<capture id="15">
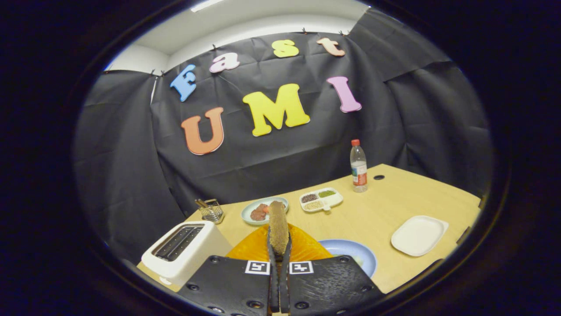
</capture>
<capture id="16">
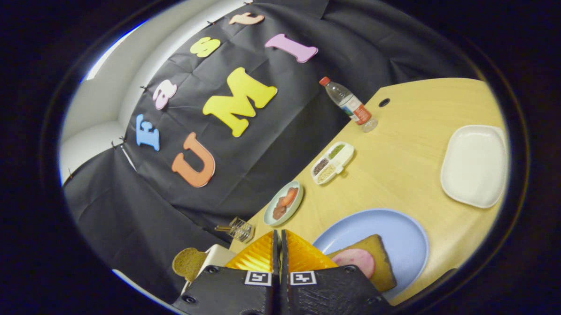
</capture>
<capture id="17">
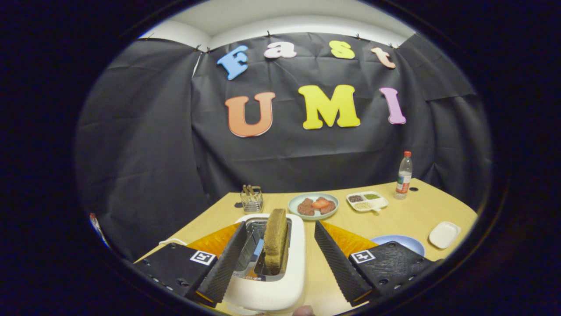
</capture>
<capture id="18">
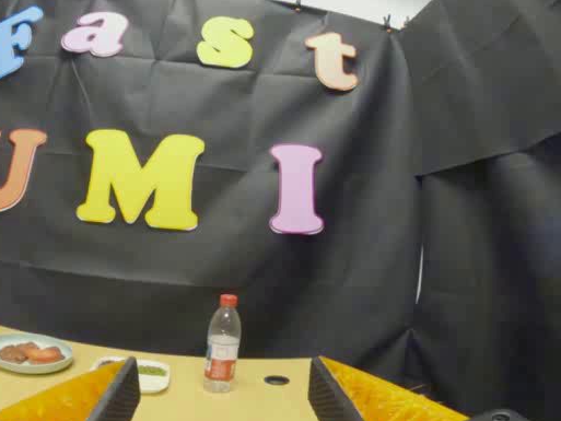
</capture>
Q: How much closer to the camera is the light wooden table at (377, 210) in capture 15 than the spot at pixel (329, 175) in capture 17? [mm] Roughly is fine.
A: 467 millimeters
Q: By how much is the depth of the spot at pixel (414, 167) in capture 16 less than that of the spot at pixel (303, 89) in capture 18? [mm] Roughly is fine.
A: 928 millimeters
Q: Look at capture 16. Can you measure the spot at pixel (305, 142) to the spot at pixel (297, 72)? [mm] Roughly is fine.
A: approx. 446 millimeters
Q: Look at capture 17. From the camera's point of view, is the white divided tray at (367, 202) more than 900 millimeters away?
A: nope
